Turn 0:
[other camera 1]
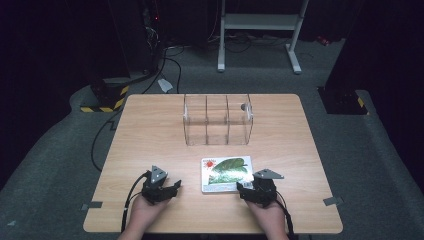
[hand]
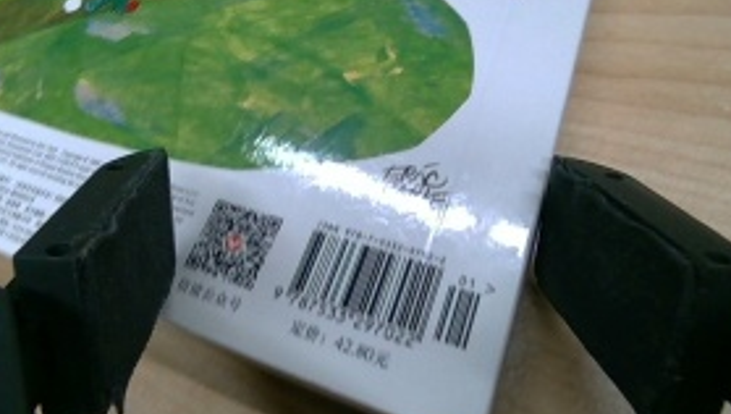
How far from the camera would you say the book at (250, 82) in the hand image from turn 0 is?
0.114 meters
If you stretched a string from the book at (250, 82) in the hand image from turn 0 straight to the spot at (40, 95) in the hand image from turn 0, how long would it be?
0.050 meters
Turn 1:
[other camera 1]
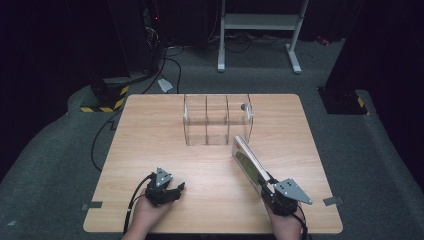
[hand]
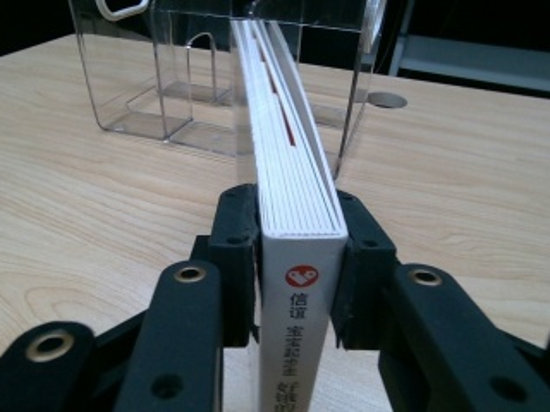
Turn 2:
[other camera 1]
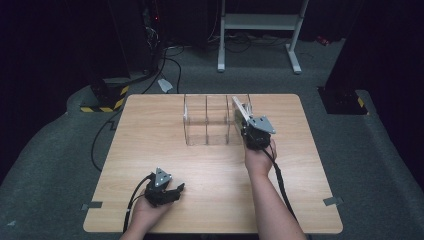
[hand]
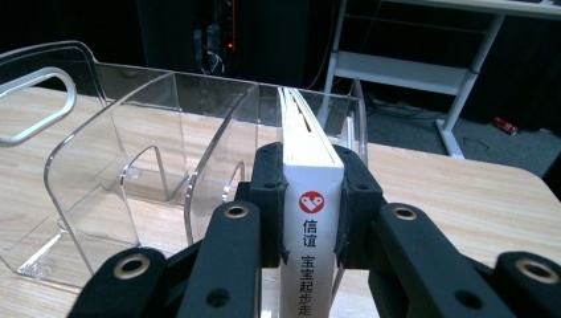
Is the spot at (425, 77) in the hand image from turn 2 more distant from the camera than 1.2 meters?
yes
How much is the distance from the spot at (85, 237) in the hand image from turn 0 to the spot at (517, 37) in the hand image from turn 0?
0.086 meters
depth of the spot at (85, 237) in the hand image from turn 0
0.065 meters
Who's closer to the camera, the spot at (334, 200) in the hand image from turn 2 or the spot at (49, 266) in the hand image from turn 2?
the spot at (334, 200) in the hand image from turn 2
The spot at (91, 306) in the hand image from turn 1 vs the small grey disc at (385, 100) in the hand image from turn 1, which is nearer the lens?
the spot at (91, 306) in the hand image from turn 1
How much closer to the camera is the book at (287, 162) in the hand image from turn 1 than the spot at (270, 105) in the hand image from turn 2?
0.154 meters
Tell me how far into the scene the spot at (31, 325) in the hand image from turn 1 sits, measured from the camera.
0.193 meters
